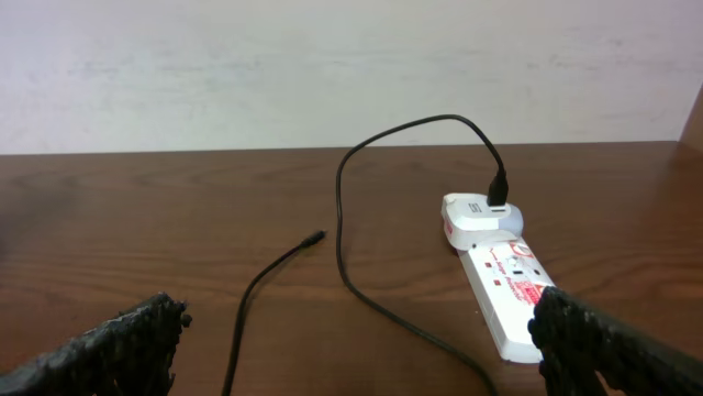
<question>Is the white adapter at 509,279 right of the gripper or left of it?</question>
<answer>right</answer>
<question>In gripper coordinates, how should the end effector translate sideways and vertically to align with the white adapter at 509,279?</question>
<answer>right: 13.7cm; down: 12.1cm</answer>
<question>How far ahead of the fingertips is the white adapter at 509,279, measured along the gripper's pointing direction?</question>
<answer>~17.7cm</answer>
